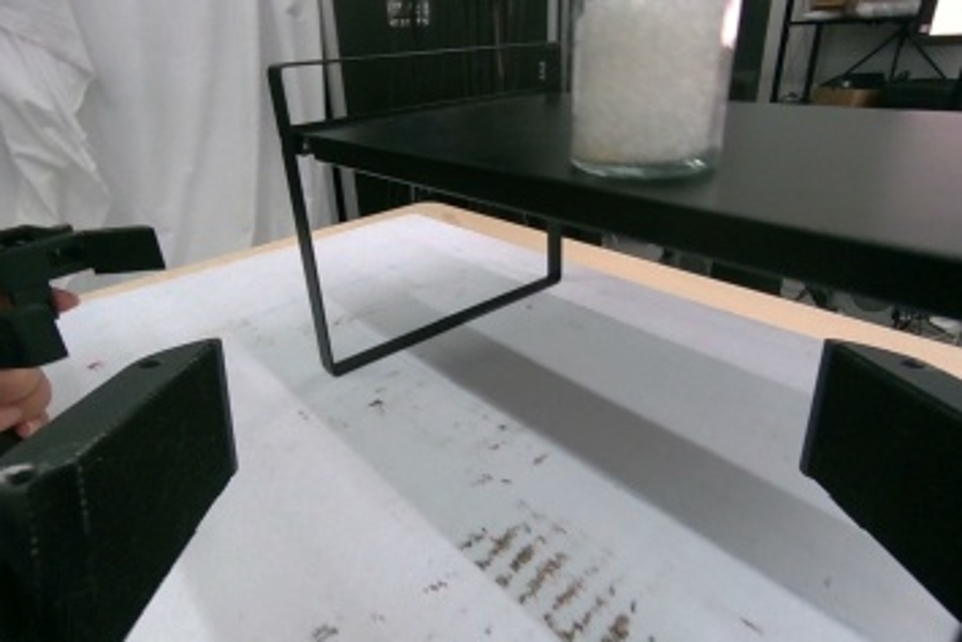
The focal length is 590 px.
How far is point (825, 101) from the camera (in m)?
2.557
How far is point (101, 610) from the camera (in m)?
0.063
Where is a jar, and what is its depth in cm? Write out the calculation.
Position in the image: (651, 55)
Edges: (573, 89), (727, 89)
Size in pixels = 727 − 573 = 154 px
Actual size ≈ 4.5 cm
Depth = focal length × actual size ÷ size in pixels = 590 × 4.5 ÷ 154 = 17.2 cm
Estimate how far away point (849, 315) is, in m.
1.447
